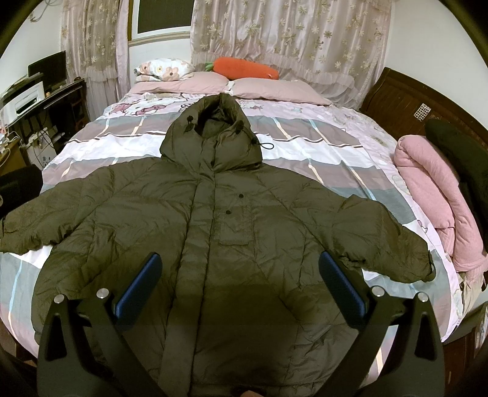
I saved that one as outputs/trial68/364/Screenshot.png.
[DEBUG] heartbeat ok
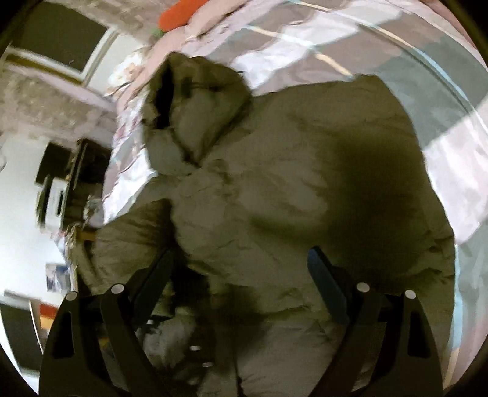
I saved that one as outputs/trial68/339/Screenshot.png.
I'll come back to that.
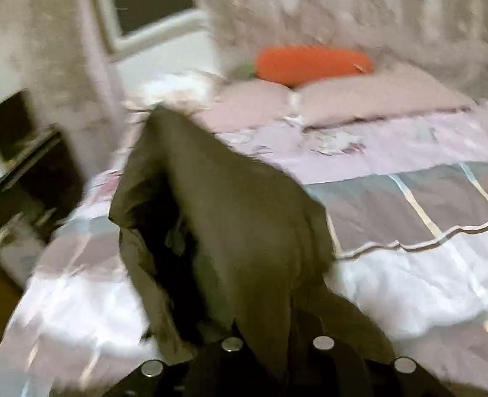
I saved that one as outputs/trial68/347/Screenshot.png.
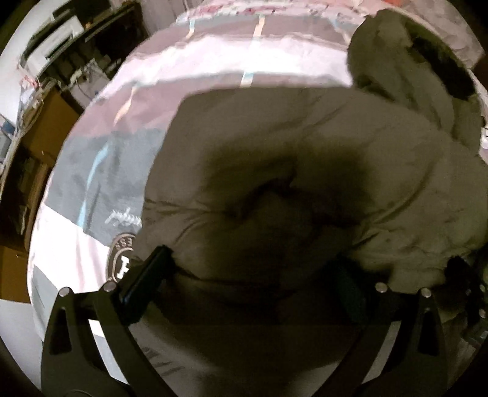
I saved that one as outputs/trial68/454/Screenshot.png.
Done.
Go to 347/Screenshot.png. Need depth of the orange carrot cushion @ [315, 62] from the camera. Around 99.1 cm
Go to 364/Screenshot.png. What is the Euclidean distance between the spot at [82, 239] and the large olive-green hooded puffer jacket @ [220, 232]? Around 28.4 cm
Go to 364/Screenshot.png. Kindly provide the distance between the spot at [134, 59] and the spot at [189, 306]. Around 182.3 cm
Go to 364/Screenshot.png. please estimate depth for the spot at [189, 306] Around 22.5 cm
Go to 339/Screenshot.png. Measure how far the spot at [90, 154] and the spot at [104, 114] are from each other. Around 48.5 cm
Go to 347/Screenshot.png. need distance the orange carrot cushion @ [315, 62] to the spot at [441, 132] Around 59.7 cm
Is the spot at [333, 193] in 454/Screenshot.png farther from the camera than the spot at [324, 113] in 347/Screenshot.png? No
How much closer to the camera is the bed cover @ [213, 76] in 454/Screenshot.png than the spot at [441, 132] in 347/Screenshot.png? 39.9 cm
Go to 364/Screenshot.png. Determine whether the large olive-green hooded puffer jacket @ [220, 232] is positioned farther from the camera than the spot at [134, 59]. No
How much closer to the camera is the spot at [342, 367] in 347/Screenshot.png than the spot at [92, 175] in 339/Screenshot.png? 150.4 cm
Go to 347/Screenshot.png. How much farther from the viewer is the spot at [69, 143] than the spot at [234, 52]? Around 39.0 cm
